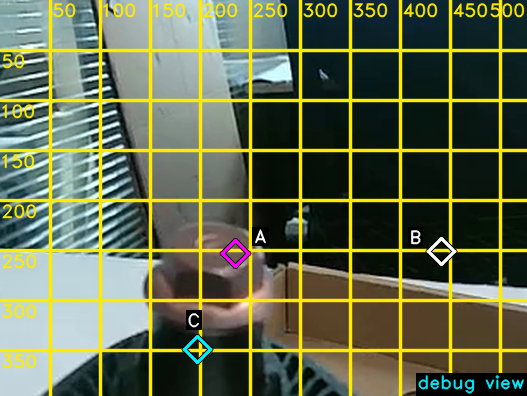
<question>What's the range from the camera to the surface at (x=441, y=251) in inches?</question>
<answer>30.9</answer>
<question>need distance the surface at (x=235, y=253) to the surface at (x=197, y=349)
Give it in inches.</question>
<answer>0.7</answer>
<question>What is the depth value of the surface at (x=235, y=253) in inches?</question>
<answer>4.5</answer>
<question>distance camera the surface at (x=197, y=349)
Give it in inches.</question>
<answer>4.4</answer>
